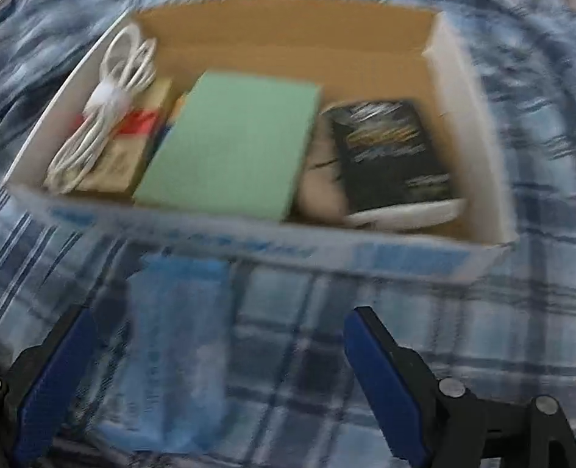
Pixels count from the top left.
(1) How far from the camera would you say the cardboard box located at (456, 77) is in centimeters?
Solution: 19.7 centimeters.
(2) How far into the scene is the spot at (411, 372), counting from the camera in centimeters?
Solution: 8.6 centimeters.
(3) Length of the straight line joining the cardboard box located at (456, 77) and the blurred plaid shirt located at (431, 351) in centimeters?
Solution: 15.5 centimeters.
(4) Q: distance between the spot at (411, 372) and the spot at (9, 116) in centimeters?
Solution: 31.3 centimeters.
(5) Depth of the blurred plaid shirt located at (431, 351) from the viewer in centimeters?
Solution: 15.1 centimeters.
(6) Need depth of the spot at (534, 212) from the camera. Answer in centimeters.
Solution: 18.2 centimeters.
(7) I want to know how far the spot at (370, 161) is from the camera. Answer in centimeters.
Solution: 15.0 centimeters.
